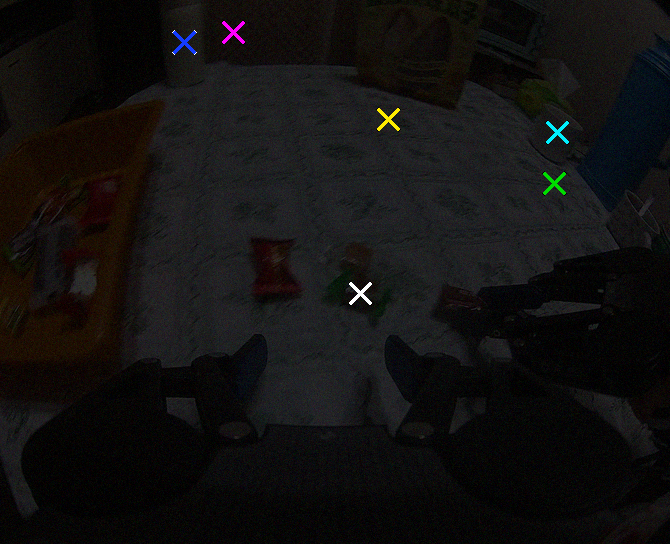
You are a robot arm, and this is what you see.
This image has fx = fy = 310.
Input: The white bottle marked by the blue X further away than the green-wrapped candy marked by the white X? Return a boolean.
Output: True
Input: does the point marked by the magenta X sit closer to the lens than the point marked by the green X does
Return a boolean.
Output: False
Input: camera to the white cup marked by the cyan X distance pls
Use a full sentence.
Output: Judging by eye, the white cup marked by the cyan X is 38.5 cm from the camera.
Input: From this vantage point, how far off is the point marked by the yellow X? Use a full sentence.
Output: The distance from the camera to the point marked by the yellow X is 40.0 cm.
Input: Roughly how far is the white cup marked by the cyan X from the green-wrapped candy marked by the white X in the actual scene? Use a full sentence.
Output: Taking depth into account, the white cup marked by the cyan X and the green-wrapped candy marked by the white X are 47.4 cm apart.
